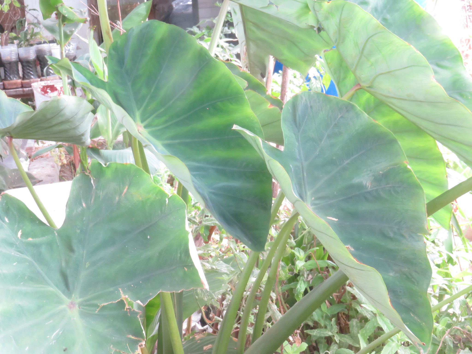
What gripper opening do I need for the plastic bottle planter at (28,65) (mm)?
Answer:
Something like 75 millimeters.
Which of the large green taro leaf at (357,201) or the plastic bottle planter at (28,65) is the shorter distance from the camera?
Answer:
Closer: the large green taro leaf
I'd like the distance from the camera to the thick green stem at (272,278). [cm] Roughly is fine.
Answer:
Depth: 94 centimeters.
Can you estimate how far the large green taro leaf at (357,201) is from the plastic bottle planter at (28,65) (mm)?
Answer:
Around 2391 millimeters, point to point.
